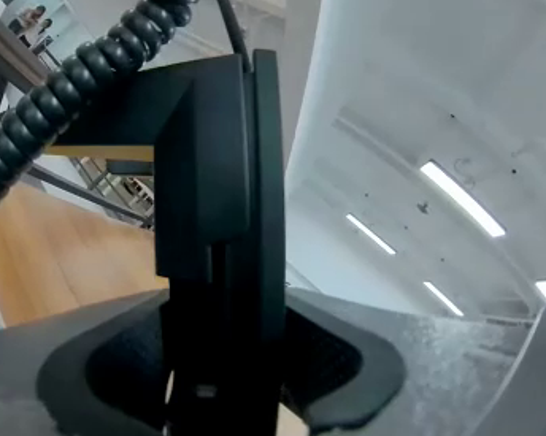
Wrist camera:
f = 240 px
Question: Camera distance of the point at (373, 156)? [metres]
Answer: 3.853 metres

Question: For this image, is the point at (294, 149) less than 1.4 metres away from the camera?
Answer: no

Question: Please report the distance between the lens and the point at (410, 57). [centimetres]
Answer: 219.8 centimetres

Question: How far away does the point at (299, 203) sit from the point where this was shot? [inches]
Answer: 225.9 inches

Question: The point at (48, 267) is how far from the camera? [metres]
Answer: 0.296 metres

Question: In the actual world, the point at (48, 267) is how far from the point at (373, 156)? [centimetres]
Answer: 423.1 centimetres

